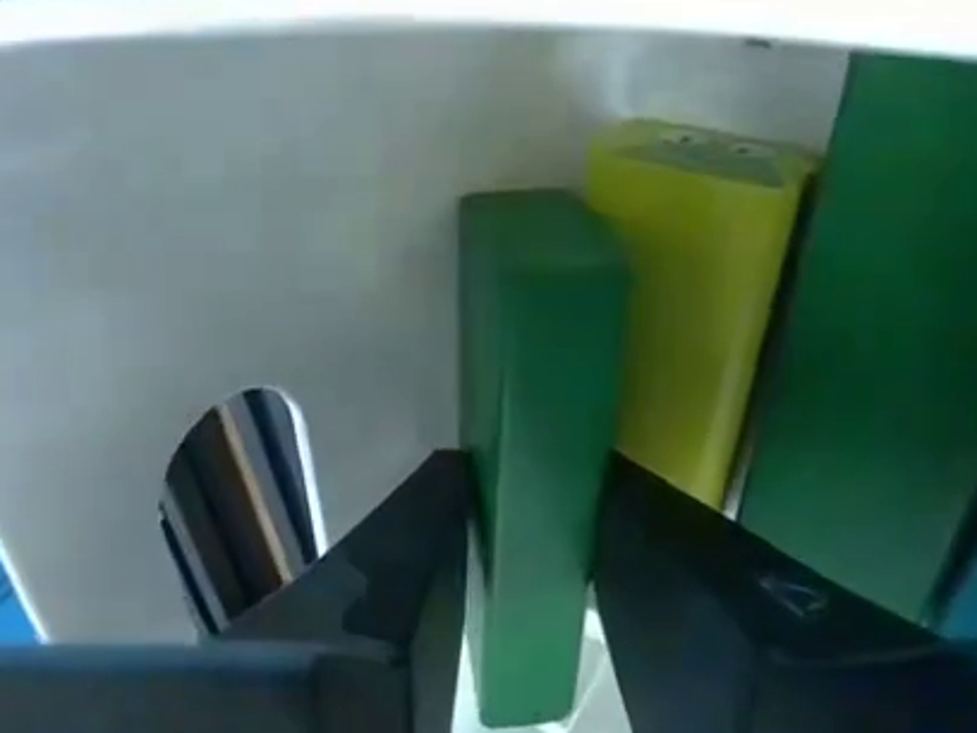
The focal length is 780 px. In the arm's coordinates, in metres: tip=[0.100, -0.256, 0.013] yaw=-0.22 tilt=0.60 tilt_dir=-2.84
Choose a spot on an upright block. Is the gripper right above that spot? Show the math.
Upright block: at (530, 470)
Going straight down, the gripper lands at: (531, 480)
Offset right in the picture ~ 0.005 m
Offset up in the picture ~ 0.015 m
Picture right, in the arm's axes = (cos(yaw), sin(yaw)) = (cos(-0.22), sin(-0.22)) = (0.976, -0.218)
Picture up, in the arm's axes = (-sin(yaw), cos(yaw)) = (0.218, 0.976)
Move = offset right * picture right + offset up * picture up = 0.005 * (0.976, -0.218) + 0.015 * (0.218, 0.976) = (0.008, 0.014) m
Target = tip + move = (0.100, -0.256) + (0.008, 0.014) = (0.108, -0.242) m
Distance to move = sqrt(0.008**2 + 0.014**2) = 0.016 m
Lined up (within 0.02 m)? 0.016 < 0.02, so yes
